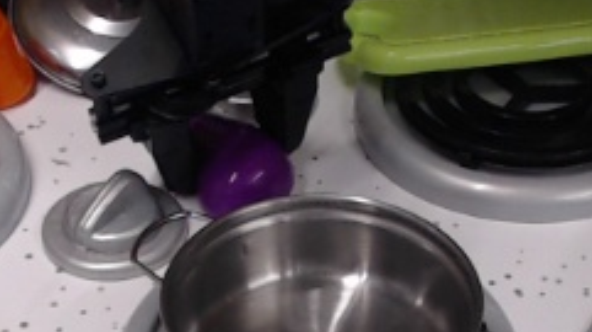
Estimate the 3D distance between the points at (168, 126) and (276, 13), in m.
0.06
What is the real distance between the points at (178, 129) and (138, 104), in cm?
1.6
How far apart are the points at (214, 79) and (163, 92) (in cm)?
2.2
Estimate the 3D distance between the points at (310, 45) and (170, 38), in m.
0.05
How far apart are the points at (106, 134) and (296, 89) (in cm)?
7.1
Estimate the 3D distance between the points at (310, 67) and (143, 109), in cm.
6.3
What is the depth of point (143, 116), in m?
0.53
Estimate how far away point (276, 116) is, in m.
0.57
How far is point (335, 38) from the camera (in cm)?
55.0
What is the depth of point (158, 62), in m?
0.52
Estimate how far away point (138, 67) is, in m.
0.52
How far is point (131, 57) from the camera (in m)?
0.52
